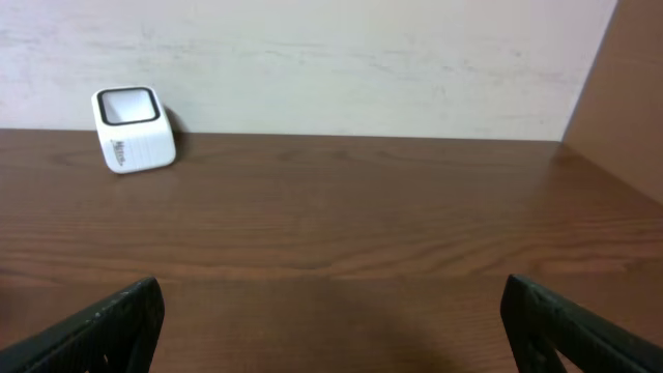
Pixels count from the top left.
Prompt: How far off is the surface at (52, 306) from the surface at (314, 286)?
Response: About 9 inches

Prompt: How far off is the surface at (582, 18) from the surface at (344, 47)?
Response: About 16 inches

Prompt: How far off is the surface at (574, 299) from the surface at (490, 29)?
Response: About 17 inches

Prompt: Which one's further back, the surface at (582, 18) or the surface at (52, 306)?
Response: The surface at (582, 18)

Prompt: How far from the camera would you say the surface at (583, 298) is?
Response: About 12 inches

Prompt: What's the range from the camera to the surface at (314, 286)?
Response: About 12 inches

